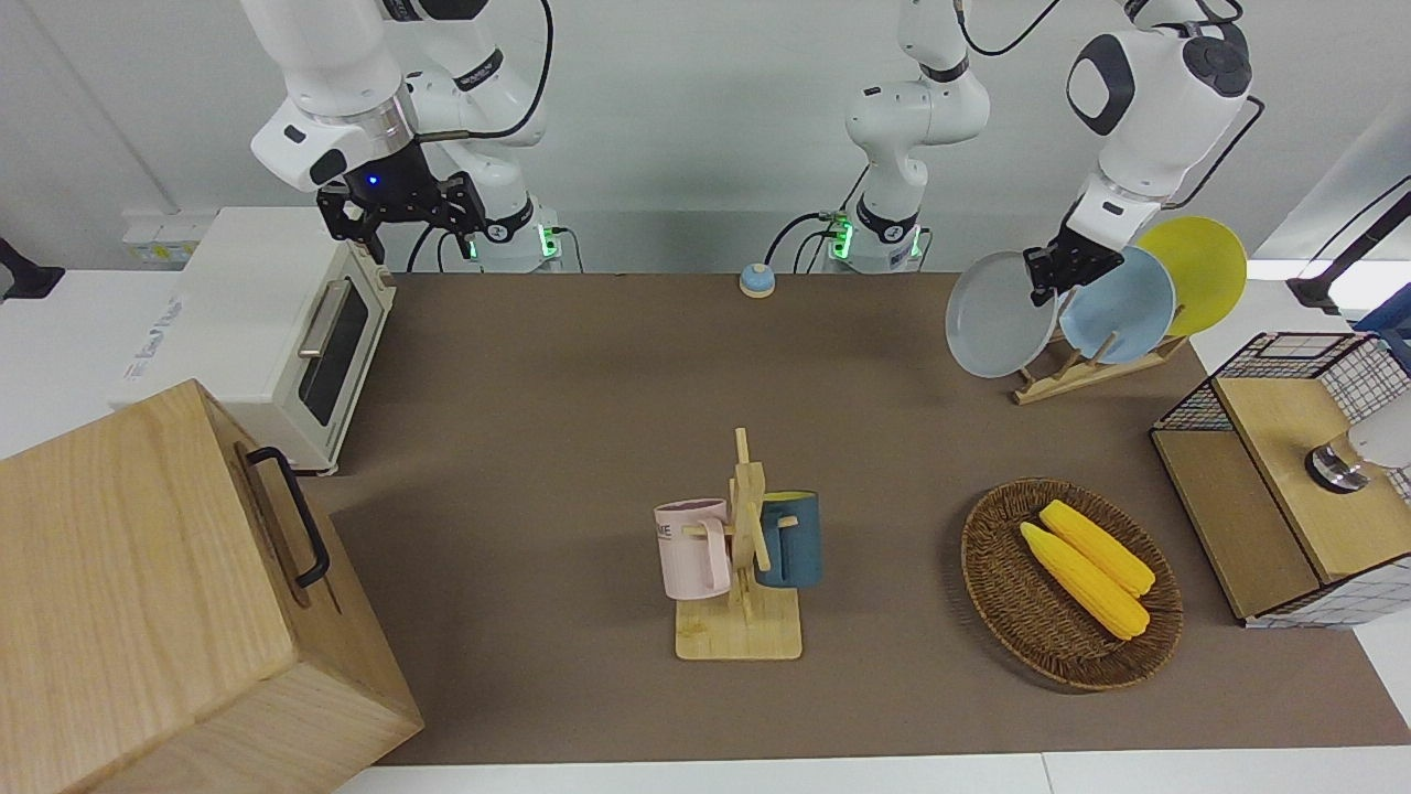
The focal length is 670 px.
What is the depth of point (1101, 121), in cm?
72.2
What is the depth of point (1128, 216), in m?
0.731
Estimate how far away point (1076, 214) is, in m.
0.741
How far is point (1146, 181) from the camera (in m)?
0.714
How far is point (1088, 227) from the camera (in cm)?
73.7
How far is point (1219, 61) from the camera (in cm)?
63.5
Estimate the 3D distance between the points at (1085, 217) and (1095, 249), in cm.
8.7
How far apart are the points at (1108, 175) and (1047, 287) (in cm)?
18.5
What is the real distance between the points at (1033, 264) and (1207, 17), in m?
0.304
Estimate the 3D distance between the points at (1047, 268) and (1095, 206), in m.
0.157
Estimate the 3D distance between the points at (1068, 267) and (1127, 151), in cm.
17.1
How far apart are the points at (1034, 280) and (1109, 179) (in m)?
0.167
